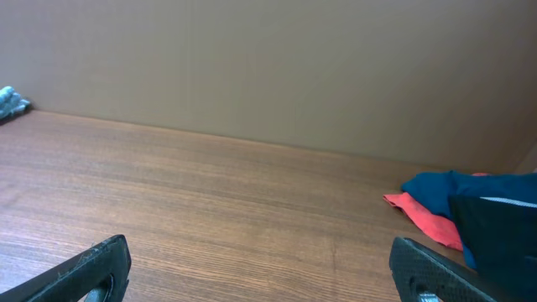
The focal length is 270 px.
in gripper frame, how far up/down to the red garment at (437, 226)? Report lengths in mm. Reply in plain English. The gripper's vertical error to the red garment at (437, 226), expressed in its own frame, is 205 millimeters down.
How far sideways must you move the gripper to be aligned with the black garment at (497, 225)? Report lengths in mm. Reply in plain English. The lateral shift required before the jaws line up with the black garment at (497, 225) is 307 millimeters right.
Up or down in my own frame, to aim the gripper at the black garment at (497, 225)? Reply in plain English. In the gripper's frame, the vertical direction toward the black garment at (497, 225) is down.
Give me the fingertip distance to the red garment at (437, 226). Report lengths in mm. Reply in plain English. Distance from the fingertips to the red garment at (437, 226): 418 millimeters.
